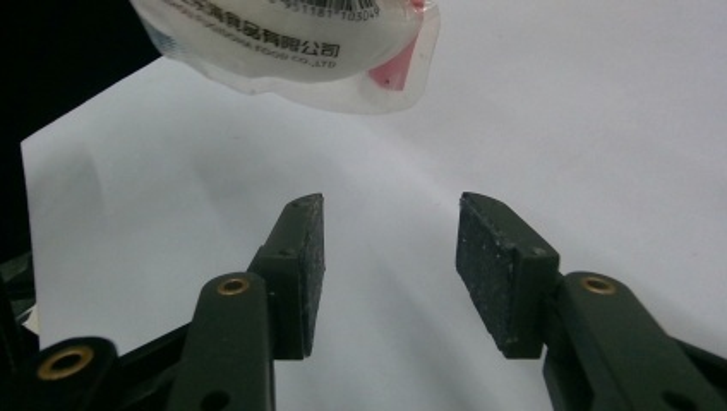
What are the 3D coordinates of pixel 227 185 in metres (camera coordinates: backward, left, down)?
(-0.243, 0.088, -0.013)

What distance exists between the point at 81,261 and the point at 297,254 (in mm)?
242

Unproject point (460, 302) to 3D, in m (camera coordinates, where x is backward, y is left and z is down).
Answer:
(-0.161, -0.042, 0.042)

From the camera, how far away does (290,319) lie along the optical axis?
7.5 cm

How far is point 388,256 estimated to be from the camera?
0.183 metres

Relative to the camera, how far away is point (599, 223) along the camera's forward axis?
6.44 inches

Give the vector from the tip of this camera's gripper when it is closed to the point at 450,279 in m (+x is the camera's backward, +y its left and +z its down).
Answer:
(-0.056, -0.030, 0.027)

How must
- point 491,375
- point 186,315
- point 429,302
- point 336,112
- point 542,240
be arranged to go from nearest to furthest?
point 542,240 → point 491,375 → point 429,302 → point 186,315 → point 336,112

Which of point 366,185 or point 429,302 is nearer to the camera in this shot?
point 429,302

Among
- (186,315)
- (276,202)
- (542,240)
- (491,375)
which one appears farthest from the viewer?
(276,202)

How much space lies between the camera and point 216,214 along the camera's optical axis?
0.231 meters

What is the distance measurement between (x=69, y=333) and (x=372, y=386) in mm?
183

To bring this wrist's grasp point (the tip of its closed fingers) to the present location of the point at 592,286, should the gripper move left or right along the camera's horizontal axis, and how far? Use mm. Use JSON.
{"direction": "right", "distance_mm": 34}

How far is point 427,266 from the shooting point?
17.5cm

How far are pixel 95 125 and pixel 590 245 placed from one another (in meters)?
0.387

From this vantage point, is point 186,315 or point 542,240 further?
point 186,315

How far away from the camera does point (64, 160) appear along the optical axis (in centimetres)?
31.4

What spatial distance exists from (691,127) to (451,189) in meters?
0.116

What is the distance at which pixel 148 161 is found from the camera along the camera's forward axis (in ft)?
0.921

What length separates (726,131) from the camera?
0.172 meters

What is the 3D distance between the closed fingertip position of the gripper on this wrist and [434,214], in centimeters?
8.2

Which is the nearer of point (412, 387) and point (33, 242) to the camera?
point (412, 387)

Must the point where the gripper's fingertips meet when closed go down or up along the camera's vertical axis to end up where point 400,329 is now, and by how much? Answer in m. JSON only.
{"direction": "down", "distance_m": 0.048}

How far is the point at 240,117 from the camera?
280mm

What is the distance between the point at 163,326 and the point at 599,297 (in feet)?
0.668

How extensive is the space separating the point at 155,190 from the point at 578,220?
26.0 cm

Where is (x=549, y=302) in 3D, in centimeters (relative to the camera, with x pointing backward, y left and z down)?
(-7.1, -3.6, 1.9)
